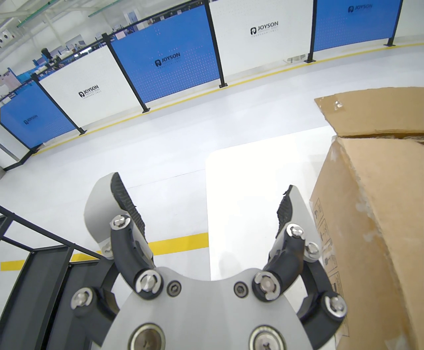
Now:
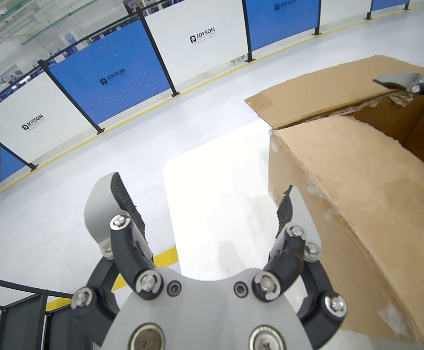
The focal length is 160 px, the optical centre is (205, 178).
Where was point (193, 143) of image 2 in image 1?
[231, 137]
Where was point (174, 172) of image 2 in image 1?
[218, 164]
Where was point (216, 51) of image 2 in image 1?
[274, 47]
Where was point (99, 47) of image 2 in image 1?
[157, 29]
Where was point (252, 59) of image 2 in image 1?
[312, 60]
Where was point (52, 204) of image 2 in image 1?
[92, 169]
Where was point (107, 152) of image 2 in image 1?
[148, 131]
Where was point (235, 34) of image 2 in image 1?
[299, 31]
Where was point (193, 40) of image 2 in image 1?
[253, 32]
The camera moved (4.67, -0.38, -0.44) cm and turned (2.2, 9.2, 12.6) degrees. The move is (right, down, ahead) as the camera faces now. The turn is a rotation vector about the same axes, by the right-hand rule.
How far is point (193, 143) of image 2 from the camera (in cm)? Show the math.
In image 1: (231, 137)
Lens distortion: small
With the camera's turn undone = (231, 137) rotated by (-2.2, -9.2, -12.6) degrees = (196, 142)
Shift in x = 196 - 193 = 3 px, too small to triangulate
Depth by eye: about 169.3 cm
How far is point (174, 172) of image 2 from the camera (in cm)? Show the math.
In image 1: (218, 164)
Lens distortion: small
With the camera's turn undone = (218, 164) rotated by (-2.2, -9.2, -12.6) degrees = (190, 170)
Shift in x = 190 - 174 = 16 px
Pixels from centre = 190 - 205 = -15 px
Depth = (focal length * move right - pixels from centre * move ahead) / shift = (160 * 4.67 - (-15) * (-0.44)) / 16 = (747.2 - 6.6) / 16 = 740.6 / 16 = 46.3 cm
